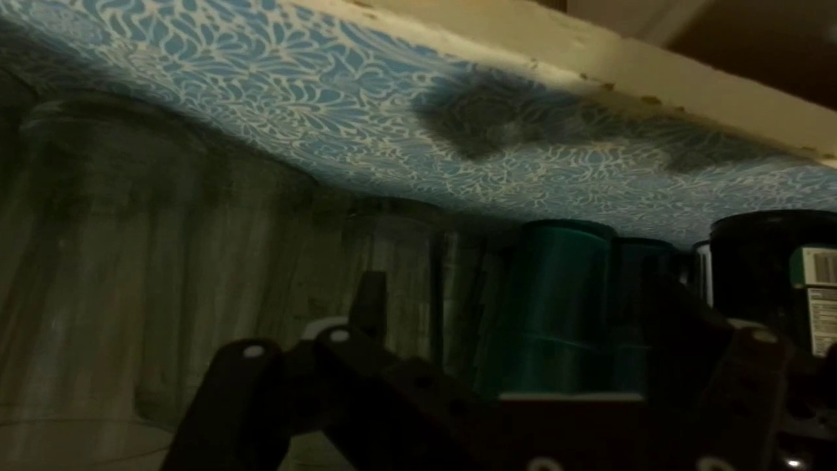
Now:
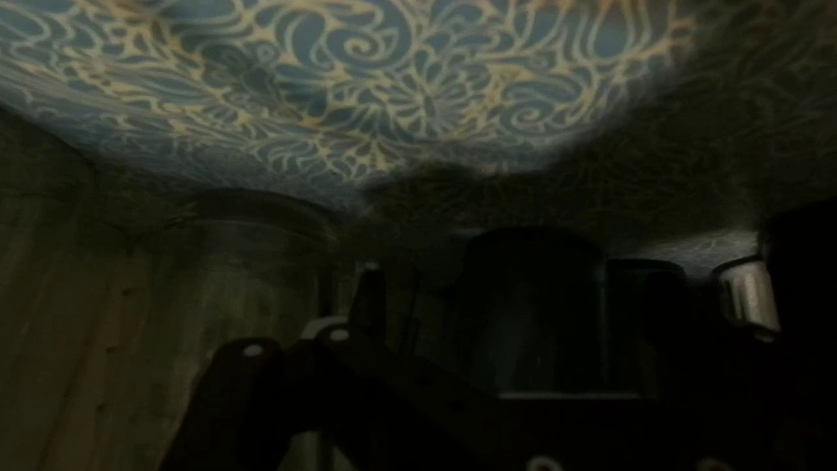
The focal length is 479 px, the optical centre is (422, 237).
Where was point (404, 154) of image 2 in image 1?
[492, 188]
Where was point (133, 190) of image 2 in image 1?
[331, 195]
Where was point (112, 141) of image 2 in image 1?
[338, 178]
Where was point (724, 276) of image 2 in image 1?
[700, 250]
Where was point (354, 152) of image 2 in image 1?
[465, 186]
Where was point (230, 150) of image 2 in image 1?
[398, 183]
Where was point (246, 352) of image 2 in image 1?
on the gripper
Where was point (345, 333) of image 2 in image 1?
on the gripper
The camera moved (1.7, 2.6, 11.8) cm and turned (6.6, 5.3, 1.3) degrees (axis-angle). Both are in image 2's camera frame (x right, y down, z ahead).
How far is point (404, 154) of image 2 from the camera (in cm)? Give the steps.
Match in image 1: (492, 188)
Lens distortion: small
Corrected for the turn = (492, 188) rotated by (-6.6, -5.3, -1.3) degrees = (446, 243)
Parallax in y = 243 - 154 = 89 px
Pixels from centre = 243 - 237 = 6 px
Depth = (focal length * move down - pixels from centre * move ahead) / parallax = (479 * 2.6 - 6 * 11.8) / 89 = (1245.4 - 70.8) / 89 = 1174.6 / 89 = 13.2 cm
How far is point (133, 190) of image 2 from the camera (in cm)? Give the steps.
Match in image 1: (331, 195)
Lens distortion: small
Corrected for the turn = (331, 195) rotated by (-6.6, -5.3, -1.3) degrees = (284, 253)
Parallax in x = 284 - 133 = 151 px
Pixels from centre = 284 - 422 = -138 px
Depth = (focal length * move right - pixels from centre * move ahead) / parallax = (479 * 1.7 - (-138) * 11.8) / 151 = (814.3 - (-1628.4)) / 151 = 2442.7 / 151 = 16.2 cm
